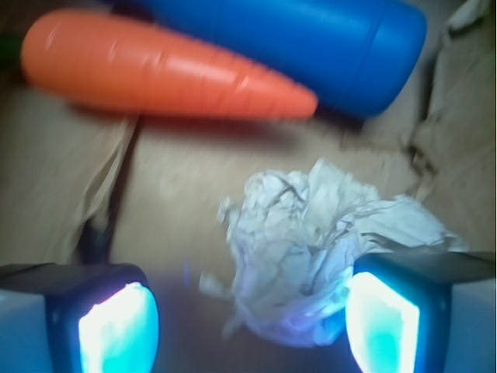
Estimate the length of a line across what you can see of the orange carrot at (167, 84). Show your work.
Actual size: about 2.4 cm
Edges: (163, 113), (176, 32)
Apparent size = sqrt((176 - 163)^2 + (113 - 32)^2) = 82 px
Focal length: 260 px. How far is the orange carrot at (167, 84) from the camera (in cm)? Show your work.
Depth = focal length * actual size / apparent size = 260 * 2.4 / 82 = 7.6 cm
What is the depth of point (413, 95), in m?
0.09
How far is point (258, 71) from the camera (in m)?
0.07
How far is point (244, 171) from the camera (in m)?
0.09
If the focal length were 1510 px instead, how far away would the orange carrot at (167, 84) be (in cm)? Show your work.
Depth = focal length * actual size / apparent size = 1510 * 2.4 / 82 = 44.2 cm
